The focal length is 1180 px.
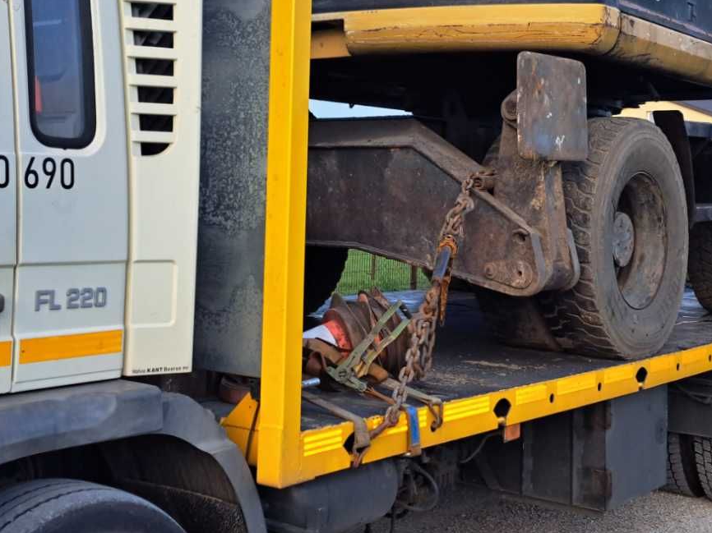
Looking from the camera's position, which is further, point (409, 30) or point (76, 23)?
point (409, 30)

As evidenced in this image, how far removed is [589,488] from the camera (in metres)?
5.22

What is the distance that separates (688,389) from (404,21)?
2.64m

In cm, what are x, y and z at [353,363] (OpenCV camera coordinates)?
(-1, 32, 394)

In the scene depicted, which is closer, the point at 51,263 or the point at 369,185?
the point at 51,263

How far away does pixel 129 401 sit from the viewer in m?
2.91

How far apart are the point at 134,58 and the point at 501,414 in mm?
1980

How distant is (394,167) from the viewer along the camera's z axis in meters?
4.49

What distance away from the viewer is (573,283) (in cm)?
468

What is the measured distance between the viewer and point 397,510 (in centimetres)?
445

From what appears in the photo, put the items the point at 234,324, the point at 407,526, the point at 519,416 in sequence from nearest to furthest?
the point at 234,324 → the point at 519,416 → the point at 407,526

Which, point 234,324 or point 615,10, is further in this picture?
point 615,10

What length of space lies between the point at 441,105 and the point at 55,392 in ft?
11.8

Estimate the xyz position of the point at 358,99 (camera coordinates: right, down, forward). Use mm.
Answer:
(14, -895, 6299)

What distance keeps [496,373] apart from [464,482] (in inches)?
39.5

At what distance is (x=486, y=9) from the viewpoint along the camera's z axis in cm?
478

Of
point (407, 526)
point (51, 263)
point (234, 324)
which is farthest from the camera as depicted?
point (407, 526)

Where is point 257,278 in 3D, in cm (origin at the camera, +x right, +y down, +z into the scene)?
(-28, 3, 331)

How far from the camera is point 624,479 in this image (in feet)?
17.7

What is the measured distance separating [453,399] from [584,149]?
1.14 metres

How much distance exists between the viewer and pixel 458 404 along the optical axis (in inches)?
159

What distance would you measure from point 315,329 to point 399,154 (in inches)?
29.3

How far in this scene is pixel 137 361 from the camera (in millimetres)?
3042
